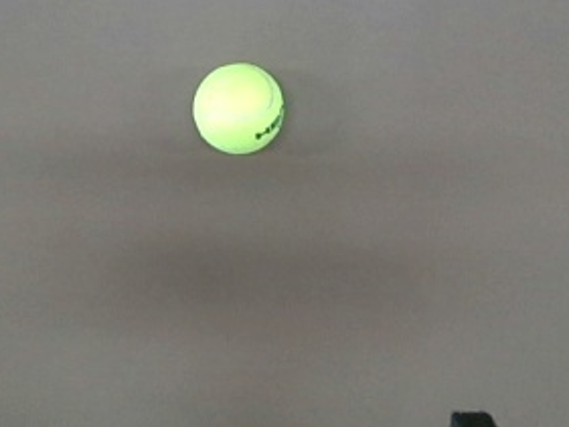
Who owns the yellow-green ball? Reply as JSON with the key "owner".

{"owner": "can't tell from the photo"}

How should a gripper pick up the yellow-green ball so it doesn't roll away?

Close the fingers gently and evenly on opposite sides of the ball, around its middle.

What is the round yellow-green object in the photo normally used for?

It is normally hit back and forth with rackets in a game of tennis.

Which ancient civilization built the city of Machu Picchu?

The Inca

Estimate the true distance between point <201, 243> and the tennis ball at <241, 108>.

About 141mm.

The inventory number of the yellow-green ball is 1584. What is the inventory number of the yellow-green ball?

1584

